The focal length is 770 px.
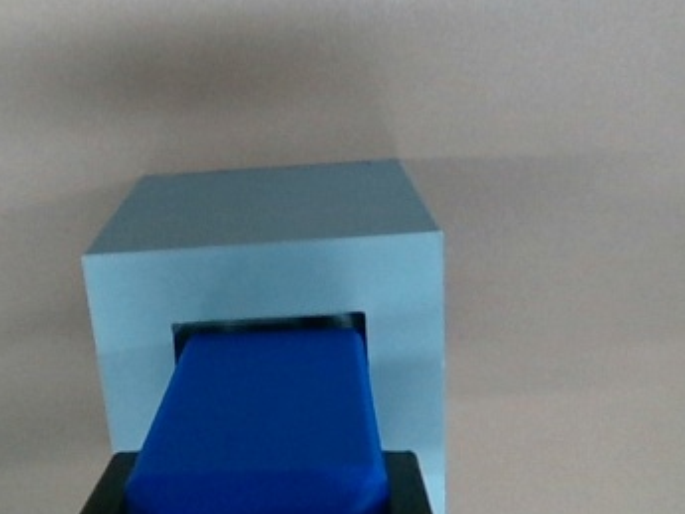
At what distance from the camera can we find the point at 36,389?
0.288m

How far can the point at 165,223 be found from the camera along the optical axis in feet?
0.699

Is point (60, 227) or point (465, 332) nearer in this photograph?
point (60, 227)

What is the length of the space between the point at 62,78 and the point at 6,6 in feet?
0.092

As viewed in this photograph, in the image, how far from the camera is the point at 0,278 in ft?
0.890

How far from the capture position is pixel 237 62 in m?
0.250

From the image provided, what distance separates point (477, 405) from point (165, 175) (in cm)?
14.8

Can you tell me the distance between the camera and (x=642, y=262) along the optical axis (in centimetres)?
28.6

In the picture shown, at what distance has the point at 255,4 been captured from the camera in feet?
0.801

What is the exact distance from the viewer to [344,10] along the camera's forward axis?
247 millimetres

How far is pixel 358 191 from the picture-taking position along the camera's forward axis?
9.10 inches

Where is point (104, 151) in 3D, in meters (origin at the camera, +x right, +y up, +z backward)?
(-0.082, 0.036, -0.258)

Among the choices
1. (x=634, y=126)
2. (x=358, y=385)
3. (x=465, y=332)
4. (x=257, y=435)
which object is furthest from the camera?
(x=465, y=332)

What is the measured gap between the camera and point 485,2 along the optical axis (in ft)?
0.817

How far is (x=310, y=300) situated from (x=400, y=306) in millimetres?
23

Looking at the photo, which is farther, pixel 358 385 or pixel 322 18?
pixel 322 18

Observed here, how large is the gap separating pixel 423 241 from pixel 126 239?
78 mm

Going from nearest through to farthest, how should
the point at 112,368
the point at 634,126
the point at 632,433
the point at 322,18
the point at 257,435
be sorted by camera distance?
1. the point at 257,435
2. the point at 112,368
3. the point at 322,18
4. the point at 634,126
5. the point at 632,433

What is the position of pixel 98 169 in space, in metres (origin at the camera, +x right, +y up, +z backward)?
(-0.084, 0.030, -0.260)

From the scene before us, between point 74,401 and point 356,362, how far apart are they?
0.503 feet

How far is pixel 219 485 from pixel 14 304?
0.172m

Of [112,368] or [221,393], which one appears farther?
[112,368]

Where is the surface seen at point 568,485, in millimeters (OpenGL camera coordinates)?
(92, -92, -319)
